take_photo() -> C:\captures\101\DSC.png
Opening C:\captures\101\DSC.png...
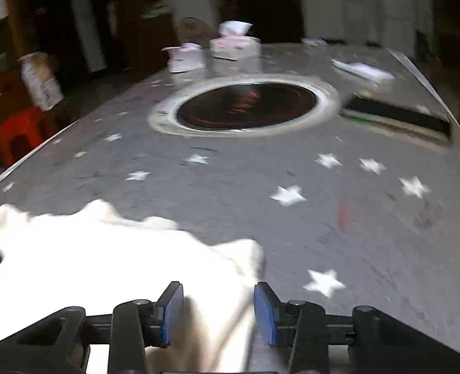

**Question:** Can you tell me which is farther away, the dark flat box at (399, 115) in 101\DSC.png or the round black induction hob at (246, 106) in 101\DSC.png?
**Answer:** round black induction hob

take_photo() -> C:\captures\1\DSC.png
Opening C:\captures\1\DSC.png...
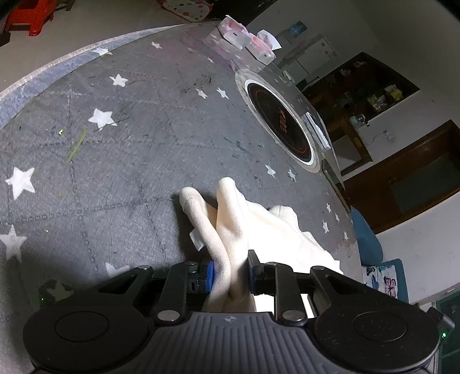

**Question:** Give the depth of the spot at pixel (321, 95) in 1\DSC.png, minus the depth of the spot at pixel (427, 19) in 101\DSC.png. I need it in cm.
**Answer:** -92.4

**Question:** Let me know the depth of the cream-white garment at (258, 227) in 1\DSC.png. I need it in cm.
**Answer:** 19.2

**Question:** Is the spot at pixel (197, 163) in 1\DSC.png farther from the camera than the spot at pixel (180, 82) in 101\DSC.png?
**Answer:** No

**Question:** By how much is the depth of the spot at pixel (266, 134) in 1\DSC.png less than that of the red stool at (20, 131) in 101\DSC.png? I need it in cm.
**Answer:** 125.6

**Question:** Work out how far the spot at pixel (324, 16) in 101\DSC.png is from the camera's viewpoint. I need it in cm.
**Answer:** 400.1

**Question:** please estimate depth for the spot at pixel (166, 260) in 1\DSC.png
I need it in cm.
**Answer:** 14.3

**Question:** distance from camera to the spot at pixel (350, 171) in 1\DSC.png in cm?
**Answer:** 239.8

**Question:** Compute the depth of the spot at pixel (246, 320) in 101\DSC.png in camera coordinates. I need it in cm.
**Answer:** 14.4

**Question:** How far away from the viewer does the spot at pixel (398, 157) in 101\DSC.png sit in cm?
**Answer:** 29.8

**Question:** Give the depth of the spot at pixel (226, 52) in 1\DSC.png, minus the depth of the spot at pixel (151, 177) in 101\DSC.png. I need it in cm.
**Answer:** 13.5

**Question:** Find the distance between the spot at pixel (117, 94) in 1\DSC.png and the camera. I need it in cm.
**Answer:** 16.9

